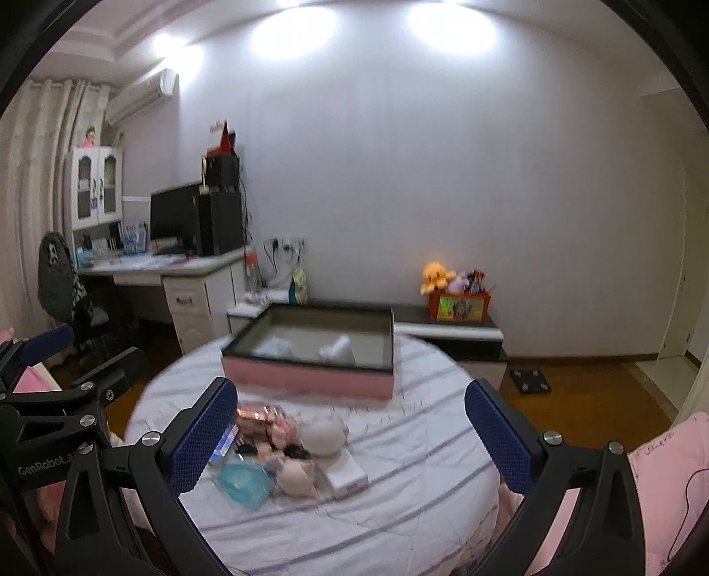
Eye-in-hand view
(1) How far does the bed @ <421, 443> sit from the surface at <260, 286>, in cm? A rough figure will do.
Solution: 151cm
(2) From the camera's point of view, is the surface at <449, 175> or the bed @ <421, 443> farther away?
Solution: The surface at <449, 175> is deeper.
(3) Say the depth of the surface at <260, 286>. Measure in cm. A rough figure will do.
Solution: The surface at <260, 286> sits about 164cm away.
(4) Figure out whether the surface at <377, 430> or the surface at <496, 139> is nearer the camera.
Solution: The surface at <377, 430>, by the look of it.
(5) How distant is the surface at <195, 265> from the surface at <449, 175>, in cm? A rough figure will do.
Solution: They're about 141cm apart.
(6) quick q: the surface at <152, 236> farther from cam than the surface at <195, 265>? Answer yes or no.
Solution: yes
